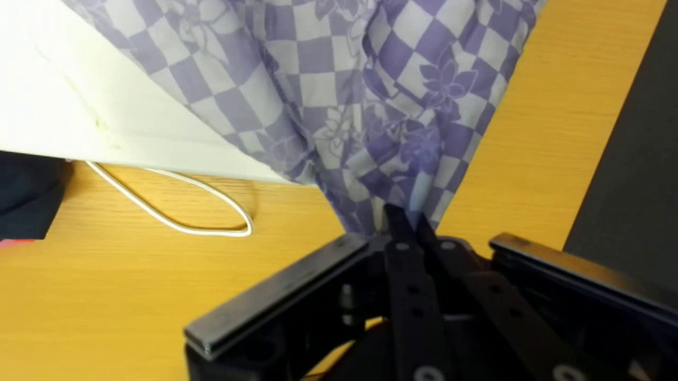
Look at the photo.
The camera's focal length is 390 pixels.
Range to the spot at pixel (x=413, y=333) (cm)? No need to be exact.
8 centimetres.

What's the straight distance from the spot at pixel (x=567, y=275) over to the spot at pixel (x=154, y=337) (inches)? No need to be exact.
21 inches.

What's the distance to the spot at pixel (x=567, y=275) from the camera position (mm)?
109 millimetres.

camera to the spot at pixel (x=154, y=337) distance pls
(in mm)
503 millimetres.

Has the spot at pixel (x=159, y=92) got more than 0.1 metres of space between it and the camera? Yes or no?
Yes.

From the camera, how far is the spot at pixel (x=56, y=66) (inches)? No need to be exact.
8 inches.

